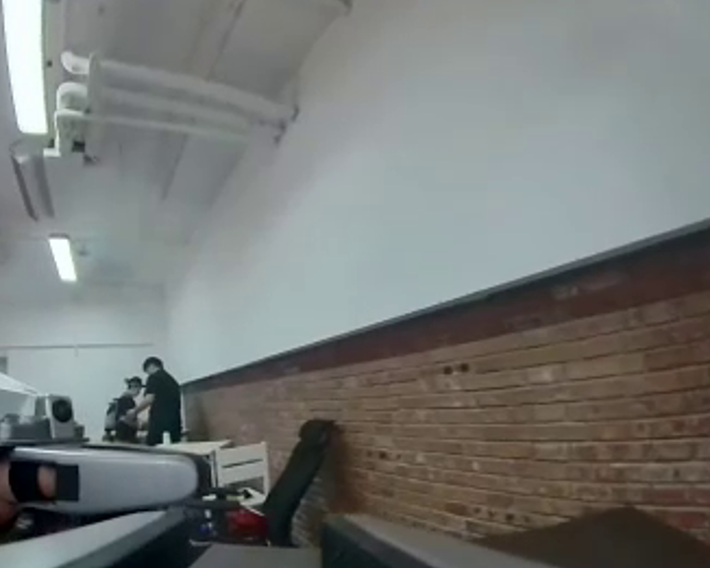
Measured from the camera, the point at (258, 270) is 7 ft away.
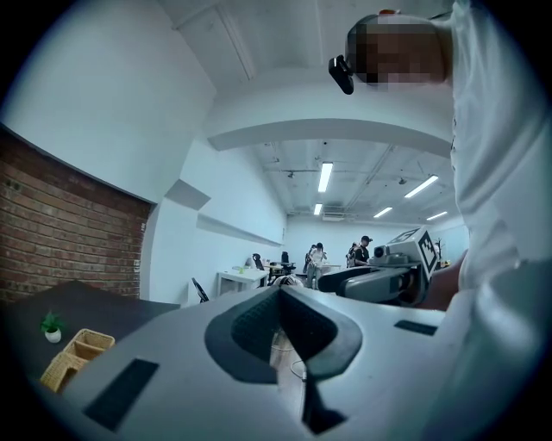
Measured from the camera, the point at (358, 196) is 13 ft away.
